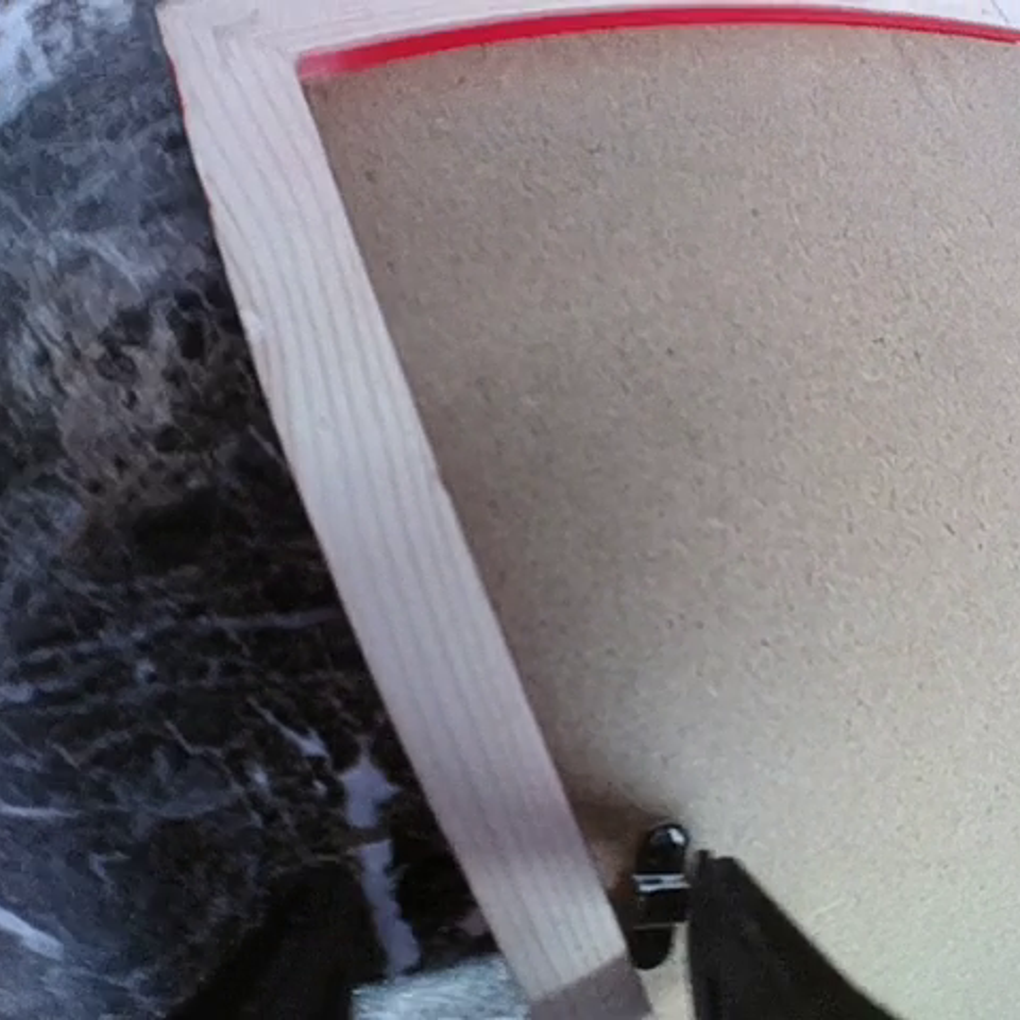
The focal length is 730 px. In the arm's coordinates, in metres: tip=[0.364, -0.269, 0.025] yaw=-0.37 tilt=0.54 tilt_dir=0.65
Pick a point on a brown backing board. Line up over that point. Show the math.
Brown backing board: pixel (804, 360)
Going straight down, the gripper lands at: (517, 892)
Error right in the image ≈ 0.051 m
Error up in the image ≈ 0.078 m
Image right, in the arm's axes = (cos(yaw), sin(yaw)) = (cos(-0.37), sin(-0.37)) = (0.932, -0.362)
Image up, in the arm's axes = (-sin(yaw), cos(yaw)) = (0.362, 0.932)
Move = error right * image right + error up * image up = 0.051 * (0.932, -0.362) + 0.078 * (0.362, 0.932) = (0.076, 0.054) m
New position = tip + move = (0.364, -0.269) + (0.076, 0.054) = (0.440, -0.215) m
Distance to move = sqrt(0.076^2 + 0.054^2) = 0.093 m
Lined up already (within 0.02 m)? 0.093 >= 0.02, so no
